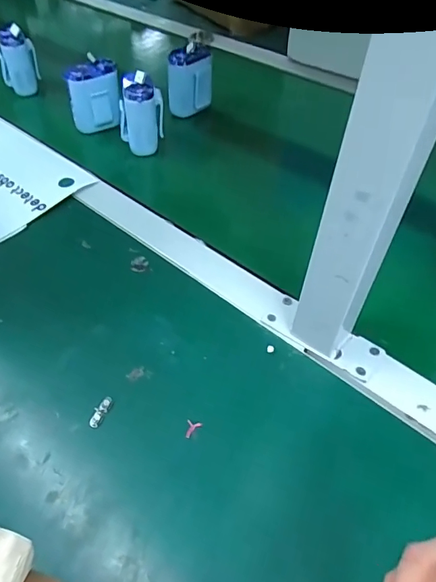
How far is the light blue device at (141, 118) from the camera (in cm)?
56.4
